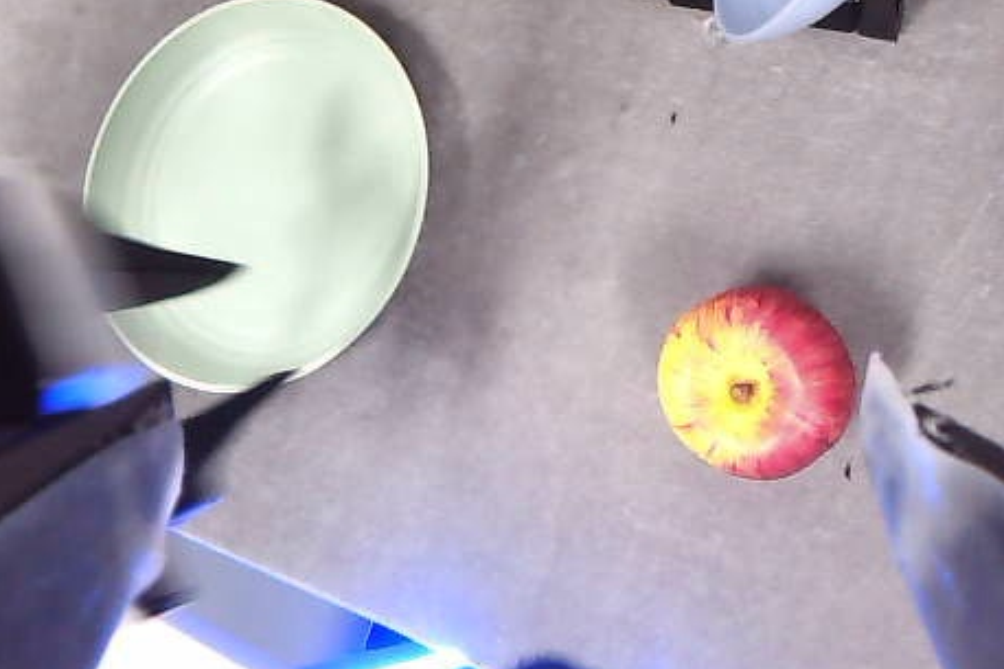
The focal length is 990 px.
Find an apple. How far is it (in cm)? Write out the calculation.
Location: (757, 380)
Endpoints: (703, 304), (810, 464)
Apparent span = sqrt((810 - 703)^2 + (464 - 304)^2) = 192 px
True span: about 6.7 cm
Depth = focal length * true span / apparent span = 990 * 6.7 / 192 = 34.5 cm
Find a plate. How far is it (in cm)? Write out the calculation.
Location: (264, 139)
Endpoints: (218, 8), (302, 371)
Apparent span = sqrt((302 - 218)^2 + (371 - 8)^2) = 373 px
True span: about 19.3 cm
Depth = focal length * true span / apparent span = 990 * 19.3 / 373 = 51.2 cm
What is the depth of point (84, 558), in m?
0.100
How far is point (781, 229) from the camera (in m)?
0.418
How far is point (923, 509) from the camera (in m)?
0.112
